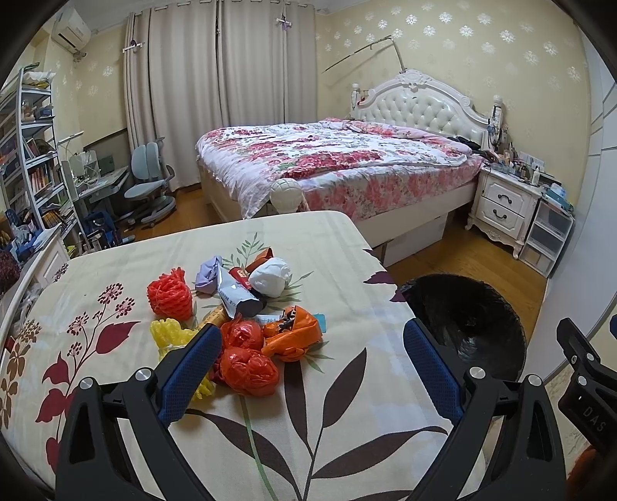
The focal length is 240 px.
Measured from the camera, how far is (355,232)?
41.9cm

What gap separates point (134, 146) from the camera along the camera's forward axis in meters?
1.866

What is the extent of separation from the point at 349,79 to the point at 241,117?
1506 mm

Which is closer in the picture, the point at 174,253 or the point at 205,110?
the point at 174,253

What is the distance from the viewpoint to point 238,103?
91.01 inches

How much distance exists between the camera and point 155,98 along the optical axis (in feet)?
5.677

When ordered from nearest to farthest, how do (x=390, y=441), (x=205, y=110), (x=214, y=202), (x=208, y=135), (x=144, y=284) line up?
(x=390, y=441), (x=144, y=284), (x=208, y=135), (x=214, y=202), (x=205, y=110)

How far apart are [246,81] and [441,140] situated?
90.80 inches

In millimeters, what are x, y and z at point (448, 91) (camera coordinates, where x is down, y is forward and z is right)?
(-1566, 1501, 1292)

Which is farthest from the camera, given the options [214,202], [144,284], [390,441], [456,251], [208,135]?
[214,202]

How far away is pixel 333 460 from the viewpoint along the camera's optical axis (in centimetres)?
13.7

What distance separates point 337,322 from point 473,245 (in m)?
1.712

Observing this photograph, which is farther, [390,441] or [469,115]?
[469,115]

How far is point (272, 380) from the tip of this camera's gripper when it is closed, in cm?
7.8

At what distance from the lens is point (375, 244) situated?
1.053m

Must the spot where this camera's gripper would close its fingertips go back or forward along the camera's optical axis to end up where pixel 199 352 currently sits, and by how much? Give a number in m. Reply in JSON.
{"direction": "back", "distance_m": 0.041}

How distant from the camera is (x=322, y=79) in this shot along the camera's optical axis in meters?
2.708

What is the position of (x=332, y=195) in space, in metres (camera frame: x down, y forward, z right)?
(-0.211, 0.767, 0.075)

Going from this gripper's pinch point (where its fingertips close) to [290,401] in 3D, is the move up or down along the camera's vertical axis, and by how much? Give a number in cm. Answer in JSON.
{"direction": "down", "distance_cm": 9.2}

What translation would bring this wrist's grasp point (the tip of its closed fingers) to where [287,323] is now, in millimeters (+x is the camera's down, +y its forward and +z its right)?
(25, 82, -20)

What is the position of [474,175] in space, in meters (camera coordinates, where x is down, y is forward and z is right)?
(-0.609, 1.346, 1.206)

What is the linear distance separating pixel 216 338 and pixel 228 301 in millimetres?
128

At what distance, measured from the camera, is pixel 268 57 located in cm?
213.2

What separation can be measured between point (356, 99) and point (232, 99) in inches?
60.41

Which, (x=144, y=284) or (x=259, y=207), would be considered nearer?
(x=144, y=284)

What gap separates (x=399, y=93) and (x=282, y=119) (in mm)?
1536

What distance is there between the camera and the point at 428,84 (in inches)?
64.38
